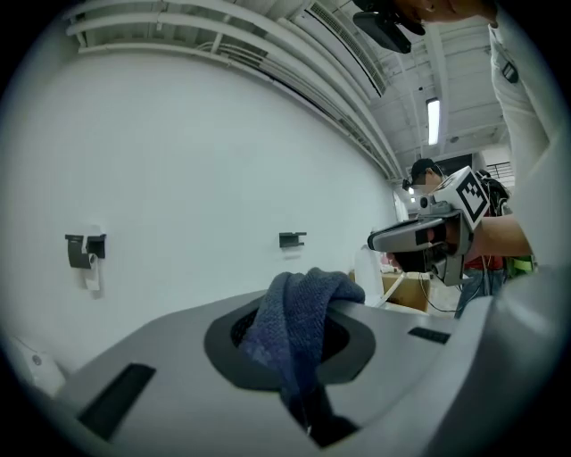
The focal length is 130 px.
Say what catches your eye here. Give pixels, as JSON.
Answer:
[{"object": "cloth", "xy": [300, 317]}]

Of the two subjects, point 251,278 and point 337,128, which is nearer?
point 251,278

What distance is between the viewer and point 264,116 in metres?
0.946

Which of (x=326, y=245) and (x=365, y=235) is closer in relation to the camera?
(x=326, y=245)

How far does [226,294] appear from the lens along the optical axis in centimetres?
63.5

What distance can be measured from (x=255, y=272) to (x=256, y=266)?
0.037 metres

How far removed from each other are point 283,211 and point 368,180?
6.903 ft

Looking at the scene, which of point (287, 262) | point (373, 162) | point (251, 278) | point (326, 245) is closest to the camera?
point (251, 278)

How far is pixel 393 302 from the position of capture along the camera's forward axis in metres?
0.910

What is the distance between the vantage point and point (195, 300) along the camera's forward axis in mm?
540

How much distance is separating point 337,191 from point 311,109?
116.1 cm

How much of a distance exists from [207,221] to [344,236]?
1.319 m

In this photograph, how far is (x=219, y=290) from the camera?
619mm

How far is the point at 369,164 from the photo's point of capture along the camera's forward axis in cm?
247.6

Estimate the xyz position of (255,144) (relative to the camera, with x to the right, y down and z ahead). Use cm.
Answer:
(-20.9, -57.8, 86.8)

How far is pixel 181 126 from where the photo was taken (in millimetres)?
563

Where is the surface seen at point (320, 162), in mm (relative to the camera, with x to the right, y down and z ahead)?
(377, -655, 1322)

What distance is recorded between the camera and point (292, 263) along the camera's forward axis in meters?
0.929
